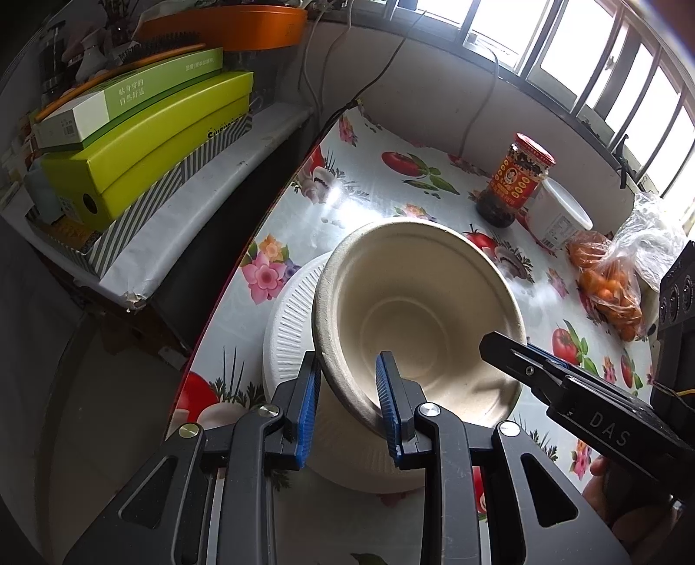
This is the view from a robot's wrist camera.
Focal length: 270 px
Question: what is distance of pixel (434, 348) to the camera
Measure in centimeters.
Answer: Looks like 17.6 centimeters.

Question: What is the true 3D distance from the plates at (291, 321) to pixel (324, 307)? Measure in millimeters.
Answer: 66 millimeters or so.

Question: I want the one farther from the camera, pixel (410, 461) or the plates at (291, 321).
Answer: I'd go with the plates at (291, 321).

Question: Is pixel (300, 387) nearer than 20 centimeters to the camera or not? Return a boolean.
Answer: true

